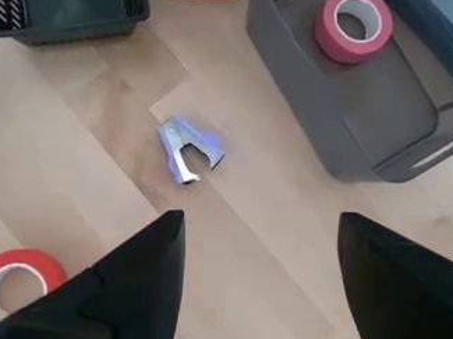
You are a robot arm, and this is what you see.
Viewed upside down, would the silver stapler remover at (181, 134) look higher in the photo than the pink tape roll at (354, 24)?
Yes.
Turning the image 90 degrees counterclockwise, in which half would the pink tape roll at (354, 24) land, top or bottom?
Top.
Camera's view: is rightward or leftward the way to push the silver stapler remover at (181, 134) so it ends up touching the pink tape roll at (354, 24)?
Rightward.
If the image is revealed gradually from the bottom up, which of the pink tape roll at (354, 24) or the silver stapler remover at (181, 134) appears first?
The silver stapler remover.
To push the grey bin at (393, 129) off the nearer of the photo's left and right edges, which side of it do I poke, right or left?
Left.
